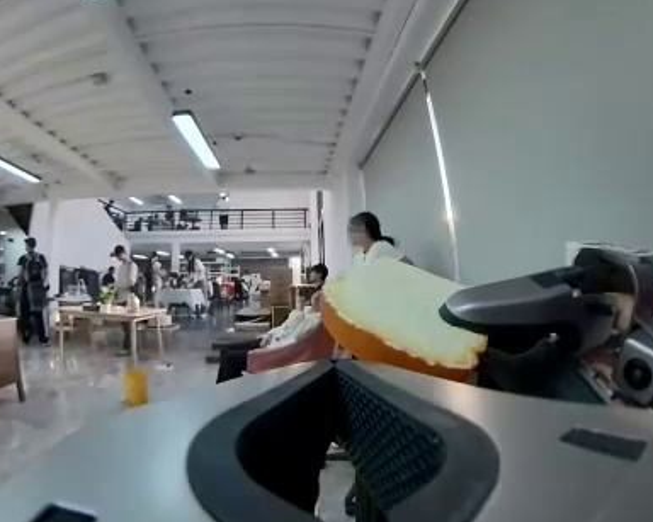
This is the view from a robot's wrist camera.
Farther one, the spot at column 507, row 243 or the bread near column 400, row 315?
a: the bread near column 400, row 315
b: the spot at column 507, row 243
b

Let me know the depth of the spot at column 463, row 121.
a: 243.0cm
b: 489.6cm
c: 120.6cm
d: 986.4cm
c

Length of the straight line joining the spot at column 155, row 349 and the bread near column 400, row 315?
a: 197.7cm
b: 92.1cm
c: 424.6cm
c

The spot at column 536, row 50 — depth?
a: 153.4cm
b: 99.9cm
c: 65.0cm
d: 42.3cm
c

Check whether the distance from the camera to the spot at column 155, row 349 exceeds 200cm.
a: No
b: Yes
b

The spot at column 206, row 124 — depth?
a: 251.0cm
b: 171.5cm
a

